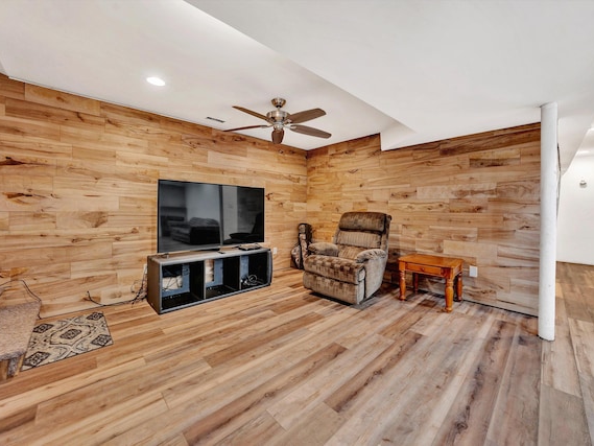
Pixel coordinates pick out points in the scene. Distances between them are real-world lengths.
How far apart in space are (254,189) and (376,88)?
2.25 metres

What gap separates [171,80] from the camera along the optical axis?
2.48 metres

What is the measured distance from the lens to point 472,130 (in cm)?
294

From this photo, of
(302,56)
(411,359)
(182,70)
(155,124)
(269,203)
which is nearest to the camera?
(302,56)

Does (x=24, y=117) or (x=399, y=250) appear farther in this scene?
(x=399, y=250)

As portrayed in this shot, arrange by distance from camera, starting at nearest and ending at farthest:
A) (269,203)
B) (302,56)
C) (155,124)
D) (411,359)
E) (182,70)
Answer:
(302,56), (411,359), (182,70), (155,124), (269,203)

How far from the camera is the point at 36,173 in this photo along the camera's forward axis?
2.68m

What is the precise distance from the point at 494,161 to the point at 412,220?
3.83 feet

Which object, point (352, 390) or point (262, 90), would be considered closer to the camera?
point (352, 390)

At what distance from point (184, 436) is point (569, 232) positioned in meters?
7.41

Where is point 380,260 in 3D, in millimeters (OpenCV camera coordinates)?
(1050, 469, 3241)

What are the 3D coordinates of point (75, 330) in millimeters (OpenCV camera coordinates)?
(-1987, 970, 2458)

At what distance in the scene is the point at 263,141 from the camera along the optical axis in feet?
14.5

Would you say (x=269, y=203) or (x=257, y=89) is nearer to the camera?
(x=257, y=89)

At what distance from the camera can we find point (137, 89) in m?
2.69

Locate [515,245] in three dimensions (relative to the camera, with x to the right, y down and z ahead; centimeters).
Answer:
(241, 25, 280)

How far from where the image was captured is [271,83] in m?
2.44

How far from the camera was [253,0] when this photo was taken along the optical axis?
3.95 ft

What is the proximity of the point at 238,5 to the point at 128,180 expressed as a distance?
2.62 metres

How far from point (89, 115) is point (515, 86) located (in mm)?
3998

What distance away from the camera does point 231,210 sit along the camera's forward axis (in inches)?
143

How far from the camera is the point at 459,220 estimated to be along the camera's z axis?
3.20 m

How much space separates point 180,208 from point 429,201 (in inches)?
125
